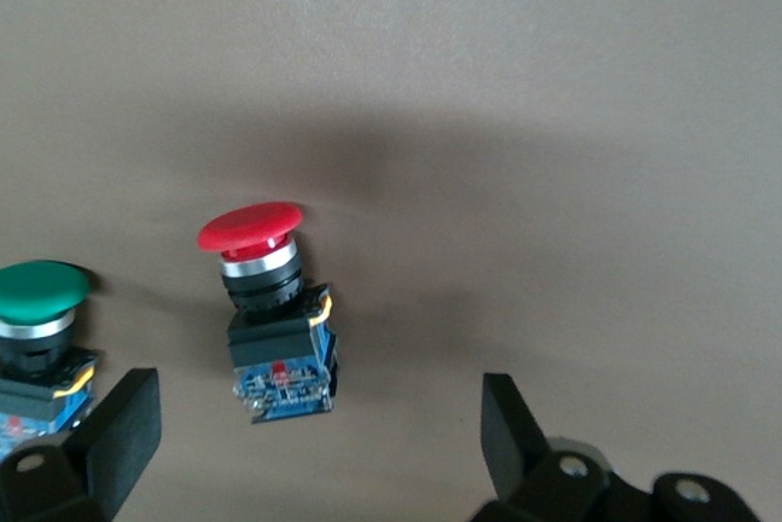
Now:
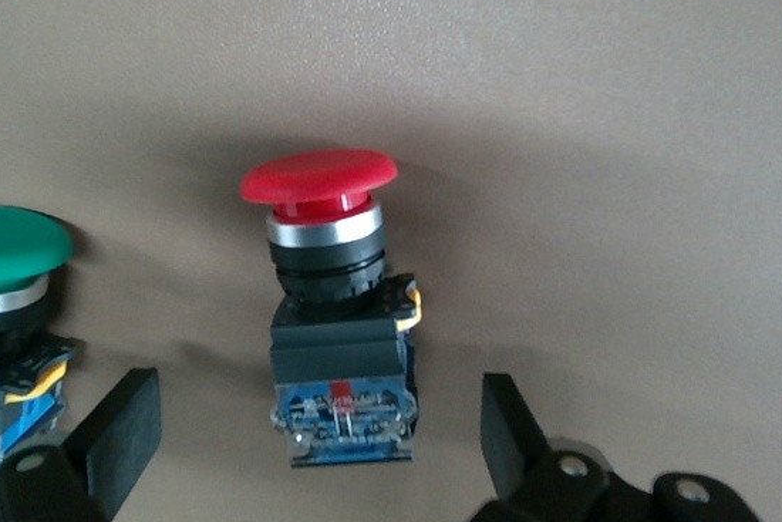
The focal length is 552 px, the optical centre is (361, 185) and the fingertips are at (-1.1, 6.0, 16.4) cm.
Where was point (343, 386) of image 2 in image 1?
[279, 365]
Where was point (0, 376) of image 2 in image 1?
[49, 379]
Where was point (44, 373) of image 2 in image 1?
[79, 375]
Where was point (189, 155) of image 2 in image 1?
[166, 215]
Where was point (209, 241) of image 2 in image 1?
[185, 272]
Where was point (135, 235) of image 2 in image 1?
[133, 273]
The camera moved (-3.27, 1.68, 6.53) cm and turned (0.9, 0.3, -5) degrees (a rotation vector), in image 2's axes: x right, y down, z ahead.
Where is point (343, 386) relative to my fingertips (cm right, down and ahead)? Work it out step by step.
Match in image 1: (279, 365)
Lens distortion: small
Corrected for the turn = (279, 365) rotated by (-0.9, -0.3, 5) degrees = (260, 367)
Parallax in x = 260 - 343 = -83 px
Pixels from centre = 260 - 361 = -101 px
Depth = (focal length * move right - pixels from centre * move ahead) / parallax = (552 * (-3.27) - (-101) * 6.53) / (-83) = (-1805.04 - (-659.53)) / (-83) = -1145.51 / (-83) = 13.8 cm
Right of the camera = (x - centre x) * depth / focal length = (343 - 361) * 13.8 / 552 = -0.5 cm
Down from the camera = (y - centre y) * depth / focal length = (386 - 185) * 13.8 / 552 = 5.0 cm
Offset = (right, down, depth) - fingertips = (-0.5, 5.0, 13.8) - (-1.1, 6.0, 16.4) = (0.6, -1.0, -2.6) cm
Between the fingers? maybe
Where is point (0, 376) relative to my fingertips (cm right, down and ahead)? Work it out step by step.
Match in image 1: (49, 379)
Lens distortion: small
Corrected for the turn = (49, 379) rotated by (-0.9, -0.3, 5) degrees = (27, 361)
Parallax in x = 27 - 0 = 27 px
Pixels from centre = 27 - 361 = -334 px
Depth = (focal length * move right - pixels from centre * move ahead) / parallax = (552 * (-3.27) - (-334) * 6.53) / 27 = (-1805.04 - (-2181.02)) / 27 = 375.98 / 27 = 13.9 cm
Right of the camera ≈ -9.2 cm
Down from the camera ≈ 4.9 cm
Offset = (right, down, depth) - fingertips = (-9.2, 4.9, 13.9) - (-1.1, 6.0, 16.4) = (-8.1, -1.1, -2.5) cm
Between the fingers? no
